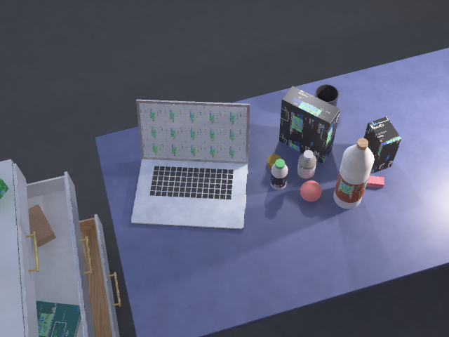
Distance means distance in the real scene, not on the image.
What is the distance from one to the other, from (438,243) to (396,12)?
1.979 m

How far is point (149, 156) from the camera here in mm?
1984

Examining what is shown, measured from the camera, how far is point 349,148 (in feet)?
5.583

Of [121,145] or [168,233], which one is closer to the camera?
[168,233]

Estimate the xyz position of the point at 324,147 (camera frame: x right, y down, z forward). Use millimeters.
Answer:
(318, -66, 1891)

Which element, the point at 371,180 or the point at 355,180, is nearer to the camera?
the point at 355,180

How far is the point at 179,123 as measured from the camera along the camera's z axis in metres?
1.903

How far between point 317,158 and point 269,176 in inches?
6.66

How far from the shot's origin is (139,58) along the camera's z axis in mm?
3297

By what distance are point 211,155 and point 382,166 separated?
0.557m

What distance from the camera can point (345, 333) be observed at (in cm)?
246.6

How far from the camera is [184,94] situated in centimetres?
315.4

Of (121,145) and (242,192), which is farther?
(121,145)

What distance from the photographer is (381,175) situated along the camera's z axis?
1.938 meters

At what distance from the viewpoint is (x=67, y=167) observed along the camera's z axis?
2944mm

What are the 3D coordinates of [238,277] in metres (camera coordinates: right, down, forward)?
(0.043, 0.326, 1.776)

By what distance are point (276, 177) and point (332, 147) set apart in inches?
10.39
